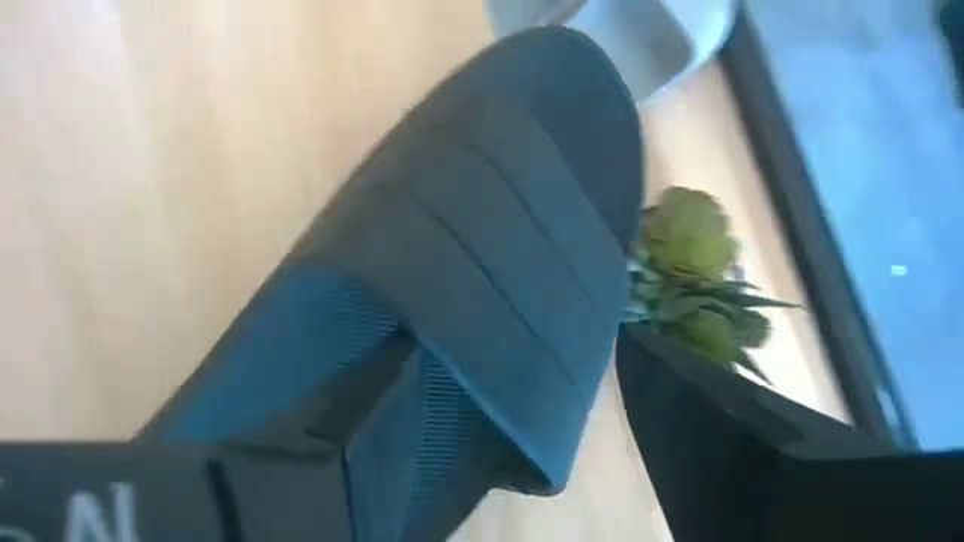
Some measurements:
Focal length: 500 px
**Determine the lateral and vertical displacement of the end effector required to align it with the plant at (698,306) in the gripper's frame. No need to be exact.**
right by 11 cm, down by 6 cm

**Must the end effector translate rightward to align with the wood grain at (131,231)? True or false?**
false

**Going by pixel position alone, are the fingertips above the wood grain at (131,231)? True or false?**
false

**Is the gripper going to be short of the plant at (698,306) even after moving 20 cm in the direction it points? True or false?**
false

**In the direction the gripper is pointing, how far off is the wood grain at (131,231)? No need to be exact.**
5 cm

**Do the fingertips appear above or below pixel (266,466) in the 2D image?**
above

